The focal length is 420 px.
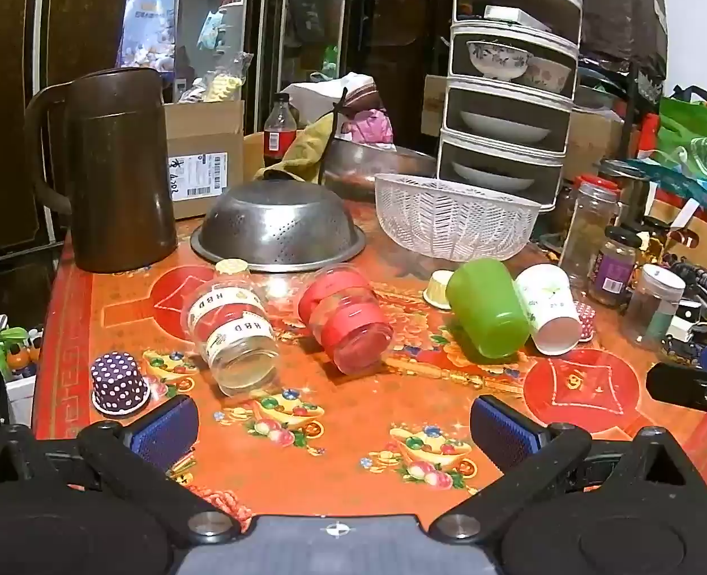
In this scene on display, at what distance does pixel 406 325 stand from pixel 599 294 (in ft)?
0.998

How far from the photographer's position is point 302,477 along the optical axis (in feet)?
0.847

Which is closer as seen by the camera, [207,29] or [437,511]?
[437,511]

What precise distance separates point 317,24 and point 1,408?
141.3 cm

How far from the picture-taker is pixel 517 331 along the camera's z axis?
0.371 meters

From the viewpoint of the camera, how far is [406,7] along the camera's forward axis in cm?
122.6

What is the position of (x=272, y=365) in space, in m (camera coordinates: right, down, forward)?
(-0.064, 0.062, 0.327)

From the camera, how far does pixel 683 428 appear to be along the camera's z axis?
1.009 feet

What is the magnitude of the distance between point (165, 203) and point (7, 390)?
0.776m

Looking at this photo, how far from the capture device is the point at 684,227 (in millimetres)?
803

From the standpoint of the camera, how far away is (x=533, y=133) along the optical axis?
0.656 metres

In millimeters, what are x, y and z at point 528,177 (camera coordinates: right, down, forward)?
(314, -196, 688)

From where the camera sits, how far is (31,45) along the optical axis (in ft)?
2.258

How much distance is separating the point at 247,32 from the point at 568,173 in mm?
976

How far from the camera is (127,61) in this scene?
811 millimetres

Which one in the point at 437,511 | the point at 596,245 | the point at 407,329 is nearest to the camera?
the point at 437,511

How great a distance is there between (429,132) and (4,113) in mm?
1362

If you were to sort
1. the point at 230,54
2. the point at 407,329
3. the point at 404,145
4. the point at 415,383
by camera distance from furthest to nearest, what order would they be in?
the point at 404,145 > the point at 230,54 > the point at 407,329 > the point at 415,383

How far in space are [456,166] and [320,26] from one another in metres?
0.778

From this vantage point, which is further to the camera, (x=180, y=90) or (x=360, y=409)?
(x=180, y=90)

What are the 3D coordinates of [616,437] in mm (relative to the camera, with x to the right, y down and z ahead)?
(234, 129, 303)

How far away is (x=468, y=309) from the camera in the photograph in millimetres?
388

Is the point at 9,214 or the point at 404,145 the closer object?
the point at 9,214
